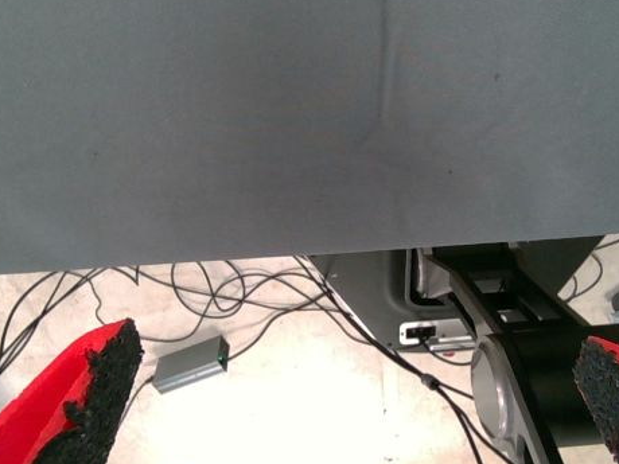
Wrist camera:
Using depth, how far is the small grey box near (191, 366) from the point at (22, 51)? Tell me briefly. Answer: They're about 129.3 cm apart.
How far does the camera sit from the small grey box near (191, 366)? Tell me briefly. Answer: Looks like 140.5 cm.
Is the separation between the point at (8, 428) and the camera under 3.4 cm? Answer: No.
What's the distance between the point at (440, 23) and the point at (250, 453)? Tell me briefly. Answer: Best guess: 173.4 cm.
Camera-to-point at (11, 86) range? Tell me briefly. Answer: It's 21.0 cm away.
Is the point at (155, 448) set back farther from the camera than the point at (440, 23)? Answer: Yes.
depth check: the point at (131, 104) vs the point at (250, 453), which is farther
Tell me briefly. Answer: Probably the point at (250, 453).
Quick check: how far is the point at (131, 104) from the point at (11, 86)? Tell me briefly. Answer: I get 4.8 cm.
